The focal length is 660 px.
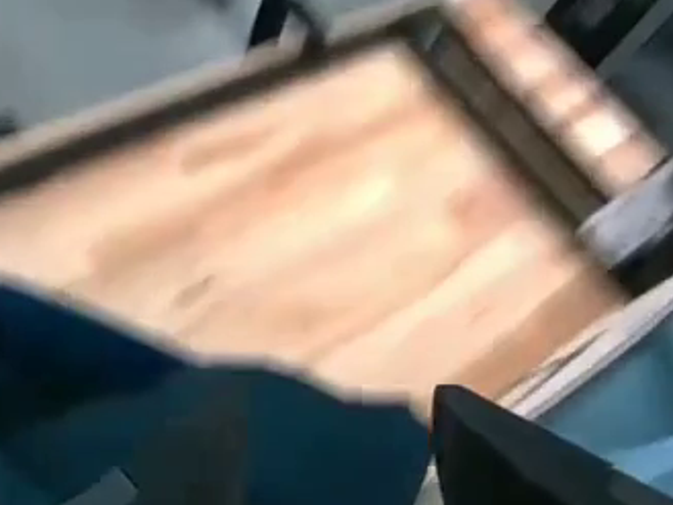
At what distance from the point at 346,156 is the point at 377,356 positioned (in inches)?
8.51

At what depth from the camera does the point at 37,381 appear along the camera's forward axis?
35.8 cm

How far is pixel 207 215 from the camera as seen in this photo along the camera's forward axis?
0.58 metres

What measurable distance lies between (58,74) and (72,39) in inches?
5.99

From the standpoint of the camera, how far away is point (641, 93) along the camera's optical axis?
2.17 m

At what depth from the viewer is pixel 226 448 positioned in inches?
3.23

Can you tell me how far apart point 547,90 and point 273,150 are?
0.37m

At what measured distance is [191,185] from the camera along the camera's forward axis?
594 millimetres

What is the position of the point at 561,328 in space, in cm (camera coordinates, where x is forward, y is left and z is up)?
(65.1, -21.2, -7.3)

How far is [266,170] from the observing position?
0.63 metres

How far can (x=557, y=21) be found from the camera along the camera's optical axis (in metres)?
2.56

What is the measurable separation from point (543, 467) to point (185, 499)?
0.128 feet

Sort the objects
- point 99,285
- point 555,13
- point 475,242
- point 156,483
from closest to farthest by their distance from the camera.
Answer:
point 156,483
point 99,285
point 475,242
point 555,13

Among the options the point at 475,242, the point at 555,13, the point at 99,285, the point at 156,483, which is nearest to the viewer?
the point at 156,483

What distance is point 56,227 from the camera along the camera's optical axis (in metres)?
0.53

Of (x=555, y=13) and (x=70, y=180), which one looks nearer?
(x=70, y=180)

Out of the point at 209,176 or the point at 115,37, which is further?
the point at 115,37

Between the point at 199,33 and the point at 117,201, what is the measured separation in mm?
1702

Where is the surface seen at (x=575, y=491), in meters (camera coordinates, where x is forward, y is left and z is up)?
(0.068, -0.024, -0.024)

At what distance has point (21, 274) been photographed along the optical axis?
495 mm

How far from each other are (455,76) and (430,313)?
0.31m

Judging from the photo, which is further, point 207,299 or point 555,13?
point 555,13

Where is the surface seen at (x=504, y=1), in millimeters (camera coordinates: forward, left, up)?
(891, -209, 318)
